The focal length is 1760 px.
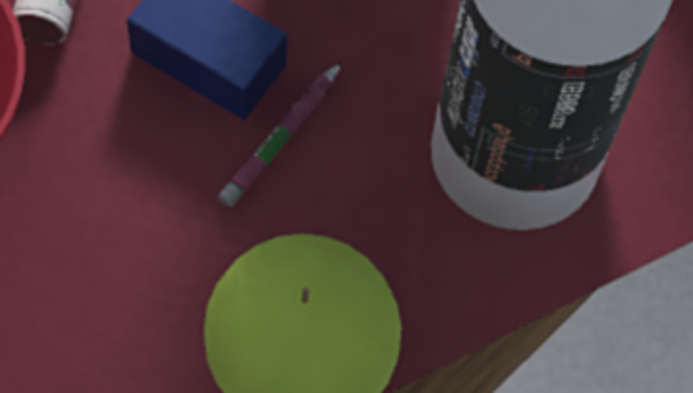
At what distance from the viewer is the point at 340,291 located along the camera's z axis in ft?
2.230

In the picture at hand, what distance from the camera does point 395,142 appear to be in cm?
78.6

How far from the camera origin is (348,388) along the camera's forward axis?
680 millimetres

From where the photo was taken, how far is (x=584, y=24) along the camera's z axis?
0.608 metres

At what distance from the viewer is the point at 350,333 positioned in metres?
0.676

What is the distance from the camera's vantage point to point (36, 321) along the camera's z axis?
29.27 inches
